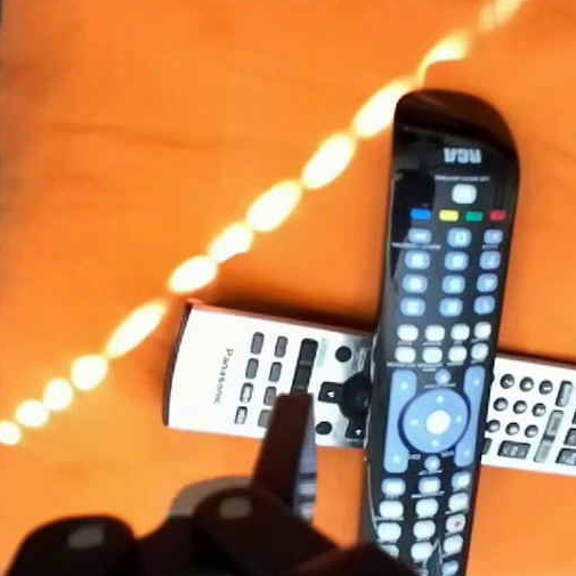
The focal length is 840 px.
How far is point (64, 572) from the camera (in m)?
0.10
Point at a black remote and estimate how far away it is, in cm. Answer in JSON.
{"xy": [447, 272], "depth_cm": 27.5}
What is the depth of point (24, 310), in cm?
32.3
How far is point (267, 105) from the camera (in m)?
0.30
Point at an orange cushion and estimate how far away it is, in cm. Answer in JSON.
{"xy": [163, 124], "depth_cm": 29.8}
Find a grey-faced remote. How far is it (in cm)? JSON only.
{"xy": [257, 364], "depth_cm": 31.1}
